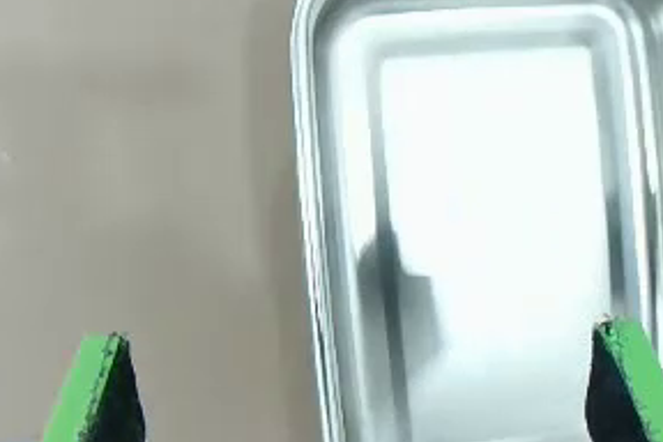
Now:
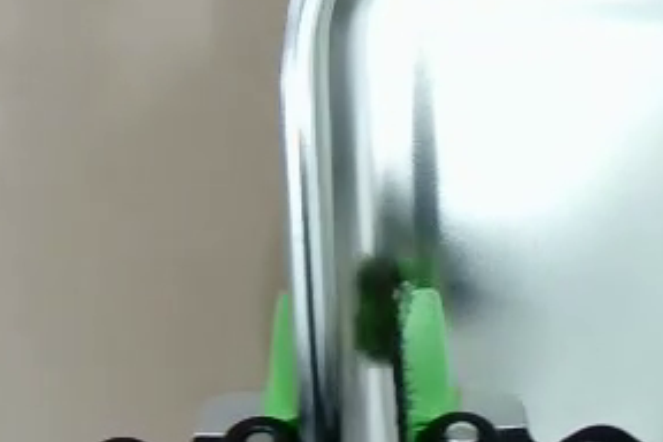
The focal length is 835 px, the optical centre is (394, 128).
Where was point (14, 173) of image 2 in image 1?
[156, 149]
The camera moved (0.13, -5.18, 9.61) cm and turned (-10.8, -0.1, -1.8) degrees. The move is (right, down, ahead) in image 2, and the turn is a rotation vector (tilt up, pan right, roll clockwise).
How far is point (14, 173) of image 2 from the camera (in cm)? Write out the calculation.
Same point in image 1: (156, 149)
Lens distortion: too large to triangulate
Depth by eye ≈ 15.1 cm
